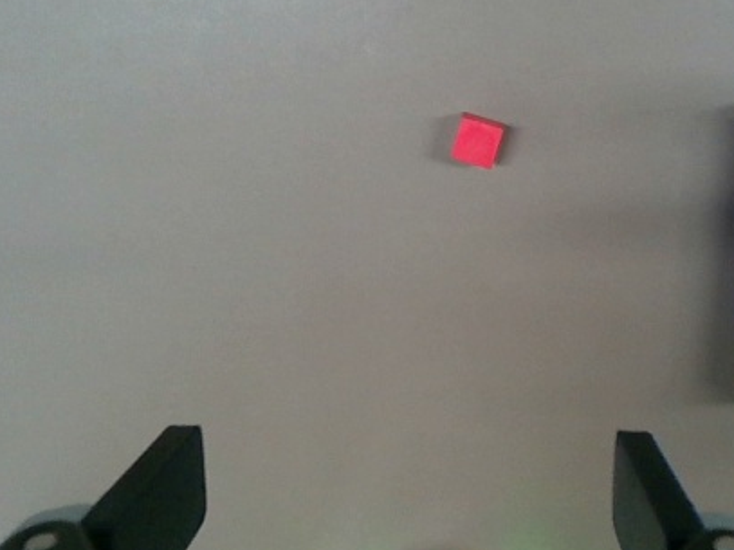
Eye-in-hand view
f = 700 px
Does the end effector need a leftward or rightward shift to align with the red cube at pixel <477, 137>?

right

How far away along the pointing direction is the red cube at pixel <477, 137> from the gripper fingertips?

about 43.5 cm

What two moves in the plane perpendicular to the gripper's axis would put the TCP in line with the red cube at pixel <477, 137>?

right by 3.3 cm, up by 8.5 cm

